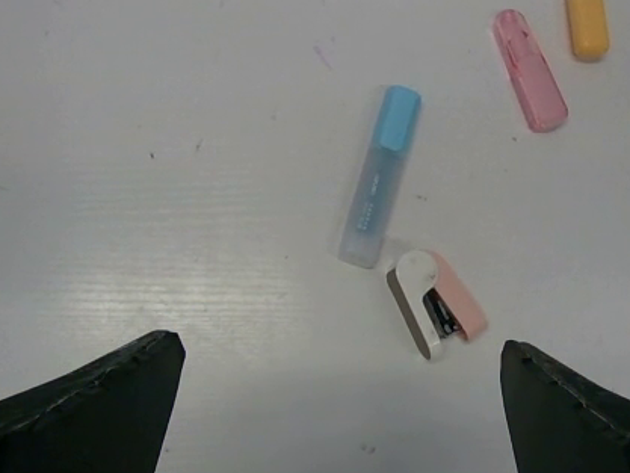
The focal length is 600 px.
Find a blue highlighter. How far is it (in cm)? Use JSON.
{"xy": [376, 194], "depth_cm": 36.5}
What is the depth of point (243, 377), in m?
0.35
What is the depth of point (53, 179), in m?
0.35
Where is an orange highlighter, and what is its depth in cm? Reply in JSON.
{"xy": [588, 47], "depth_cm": 39.5}
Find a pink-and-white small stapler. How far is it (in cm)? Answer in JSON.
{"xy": [437, 304], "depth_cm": 35.2}
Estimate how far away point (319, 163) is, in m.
0.37
